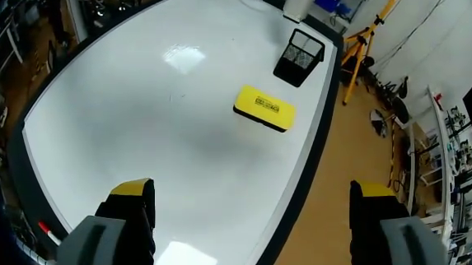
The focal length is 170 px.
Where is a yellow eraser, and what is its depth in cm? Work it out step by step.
Location: (259, 107)
Edges: (237, 96), (292, 122)
Size in pixels = √((292 − 237)² + (122 − 96)²) = 61 px
Actual size ≈ 11.0 cm
Depth = focal length × actual size ÷ size in pixels = 170 × 11.0 ÷ 61 = 30.7 cm
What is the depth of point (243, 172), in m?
0.26
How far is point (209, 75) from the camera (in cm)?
34.3
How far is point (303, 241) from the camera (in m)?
0.87
